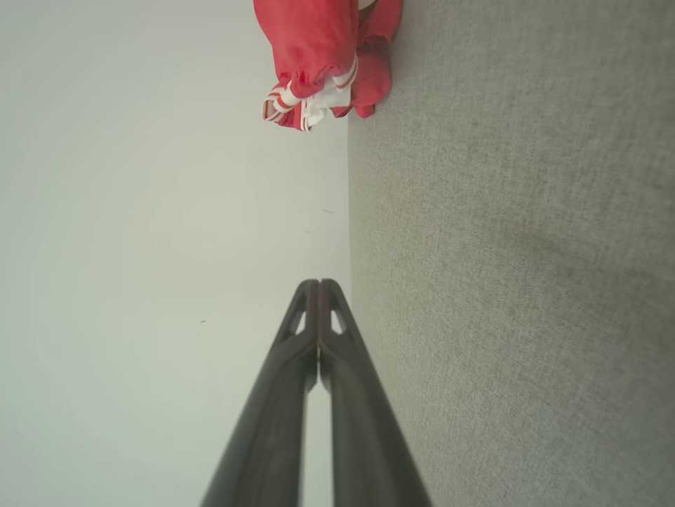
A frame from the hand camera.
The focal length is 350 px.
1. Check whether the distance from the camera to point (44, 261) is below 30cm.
no
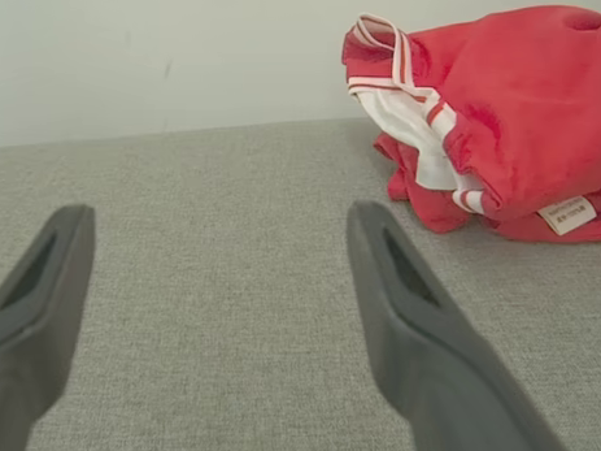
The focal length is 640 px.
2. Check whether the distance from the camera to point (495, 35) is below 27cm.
no
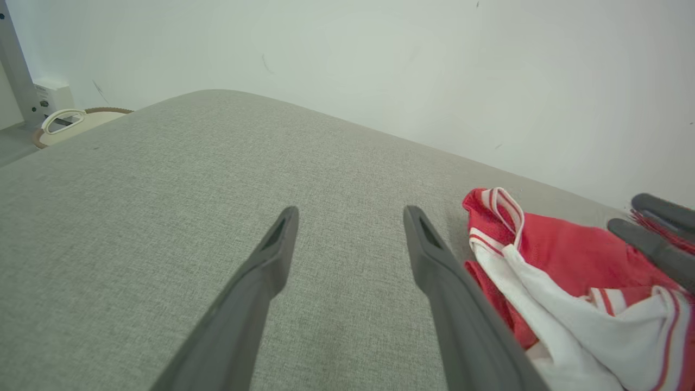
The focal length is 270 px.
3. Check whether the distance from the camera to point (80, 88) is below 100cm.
yes
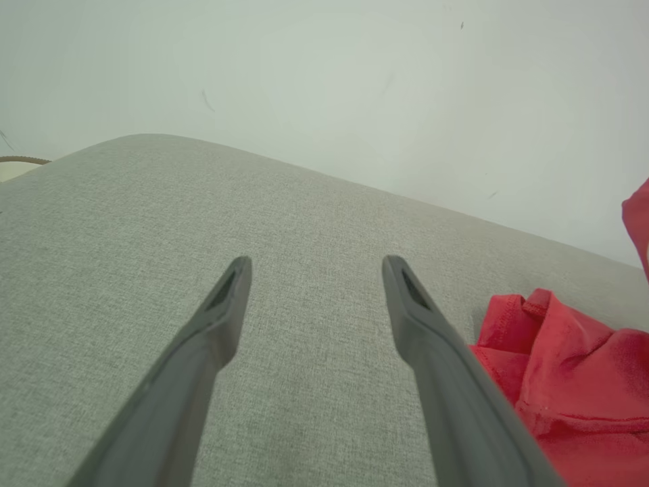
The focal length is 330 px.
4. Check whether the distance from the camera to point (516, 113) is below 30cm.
no
